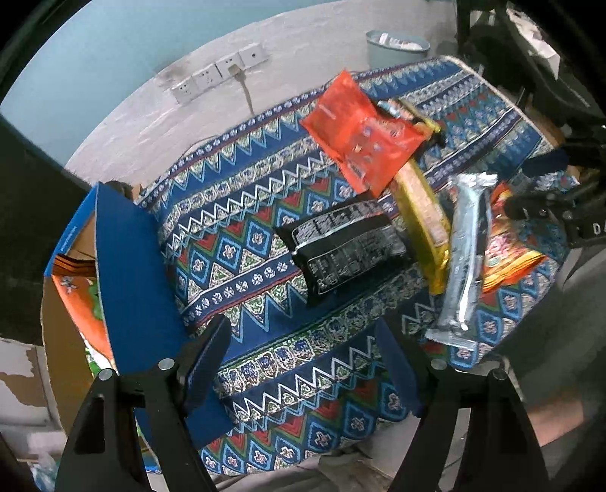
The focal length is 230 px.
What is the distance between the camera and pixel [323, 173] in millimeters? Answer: Around 263 millimetres
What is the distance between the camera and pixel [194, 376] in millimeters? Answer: Around 69 millimetres
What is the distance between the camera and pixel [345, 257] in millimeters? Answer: Around 197 millimetres
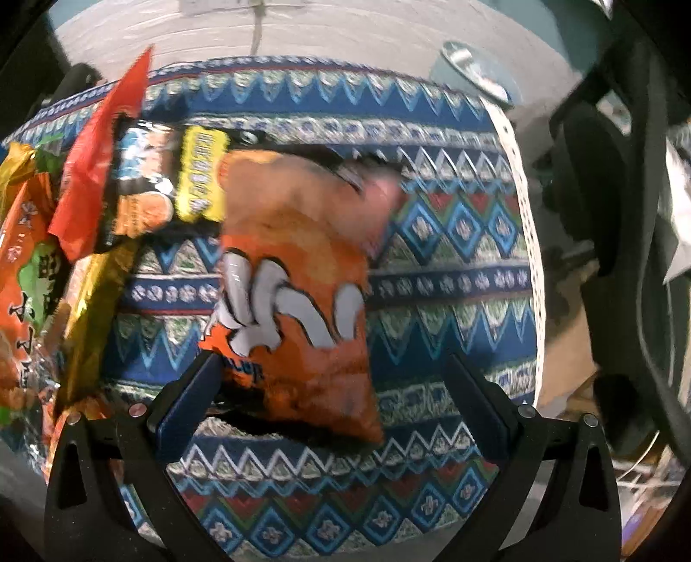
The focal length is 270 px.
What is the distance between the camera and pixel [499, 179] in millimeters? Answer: Around 184 millimetres
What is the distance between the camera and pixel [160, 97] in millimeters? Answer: Around 159 millimetres
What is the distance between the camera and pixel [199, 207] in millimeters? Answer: Around 130 millimetres
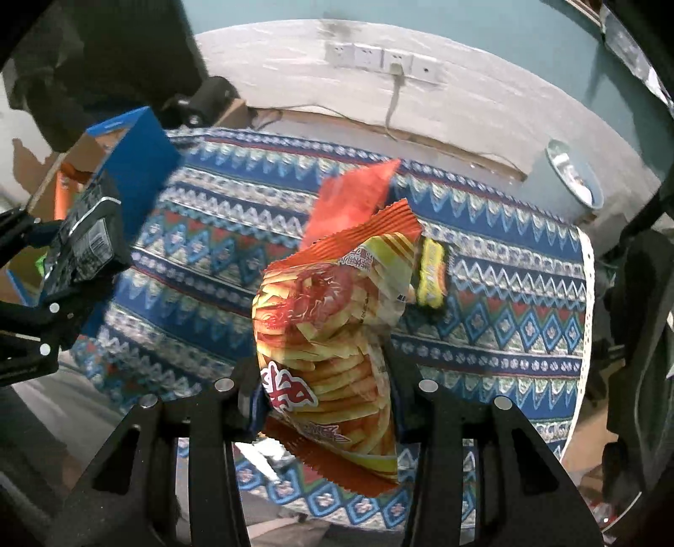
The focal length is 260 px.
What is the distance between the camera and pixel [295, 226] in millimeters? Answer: Around 286 millimetres
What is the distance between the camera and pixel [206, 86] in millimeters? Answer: Around 701 millimetres
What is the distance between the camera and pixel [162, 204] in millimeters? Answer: Around 285 millimetres
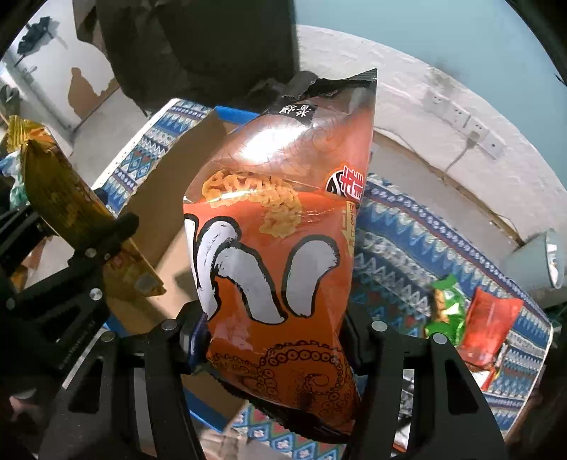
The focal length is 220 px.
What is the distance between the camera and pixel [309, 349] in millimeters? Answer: Around 63 millimetres
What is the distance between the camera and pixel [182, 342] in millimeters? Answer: Around 65 millimetres
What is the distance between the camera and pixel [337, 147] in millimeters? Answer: Around 78 millimetres
